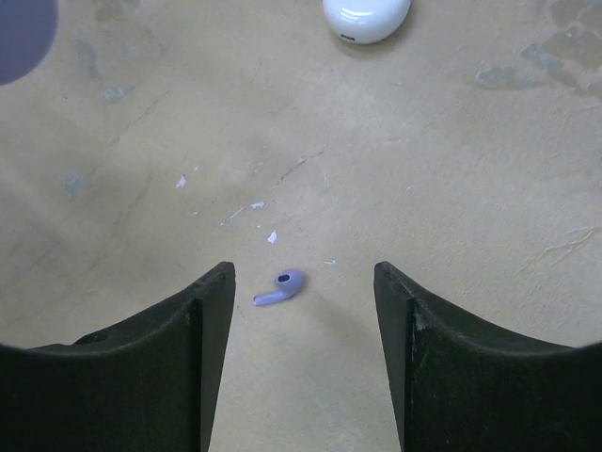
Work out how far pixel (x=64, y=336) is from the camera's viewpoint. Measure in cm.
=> roughly 24.3cm
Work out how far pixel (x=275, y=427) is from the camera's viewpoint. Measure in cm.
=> roughly 20.5cm
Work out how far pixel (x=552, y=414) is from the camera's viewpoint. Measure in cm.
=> roughly 4.7cm
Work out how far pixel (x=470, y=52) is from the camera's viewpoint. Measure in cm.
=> roughly 20.2cm
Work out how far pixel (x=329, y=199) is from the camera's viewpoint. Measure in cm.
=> roughly 21.2cm
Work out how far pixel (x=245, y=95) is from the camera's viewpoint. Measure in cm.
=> roughly 23.1cm
